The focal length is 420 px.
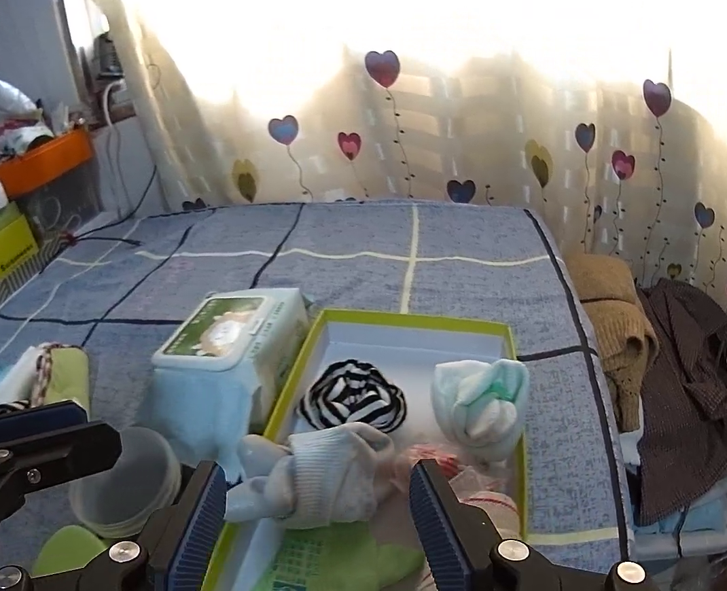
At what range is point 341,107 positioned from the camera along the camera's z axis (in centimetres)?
62.7

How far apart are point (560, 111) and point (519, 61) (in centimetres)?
9.5

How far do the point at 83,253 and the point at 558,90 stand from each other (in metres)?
0.795

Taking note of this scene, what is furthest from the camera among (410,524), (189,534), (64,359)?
(64,359)

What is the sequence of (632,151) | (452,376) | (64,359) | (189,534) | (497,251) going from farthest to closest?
(632,151)
(497,251)
(64,359)
(452,376)
(189,534)

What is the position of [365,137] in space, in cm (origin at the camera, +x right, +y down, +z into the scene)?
(0.8, -26.3, 66.1)

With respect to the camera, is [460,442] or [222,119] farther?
[222,119]

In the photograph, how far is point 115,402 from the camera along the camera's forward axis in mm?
307

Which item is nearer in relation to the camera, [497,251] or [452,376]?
[452,376]

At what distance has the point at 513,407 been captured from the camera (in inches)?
7.97

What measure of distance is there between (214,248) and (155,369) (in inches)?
12.87

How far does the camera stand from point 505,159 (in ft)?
2.050

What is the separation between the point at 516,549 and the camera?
0.071 meters

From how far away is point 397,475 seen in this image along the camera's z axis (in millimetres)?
215

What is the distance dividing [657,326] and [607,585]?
735 mm

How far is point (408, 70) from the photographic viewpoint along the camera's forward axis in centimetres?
57.6

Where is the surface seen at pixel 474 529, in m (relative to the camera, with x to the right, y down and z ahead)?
(0.026, 0.050, 0.080)

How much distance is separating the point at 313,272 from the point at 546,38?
505mm

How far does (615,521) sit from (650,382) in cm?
45.7

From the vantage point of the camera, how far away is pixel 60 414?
5.45 inches

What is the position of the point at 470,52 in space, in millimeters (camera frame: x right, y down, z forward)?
(166, -366, 535)

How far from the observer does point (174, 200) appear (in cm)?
67.5
